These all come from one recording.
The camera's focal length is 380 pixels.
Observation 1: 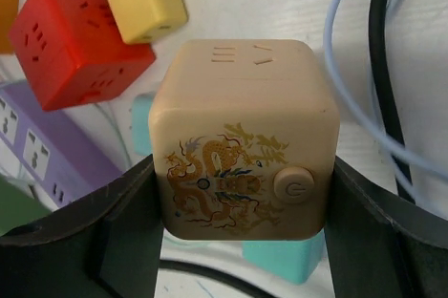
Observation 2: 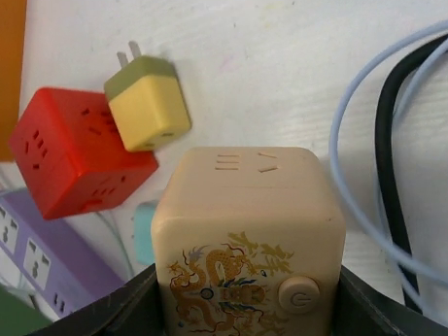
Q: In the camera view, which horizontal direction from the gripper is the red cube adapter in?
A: Left.
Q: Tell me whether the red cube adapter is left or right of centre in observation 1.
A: Left.
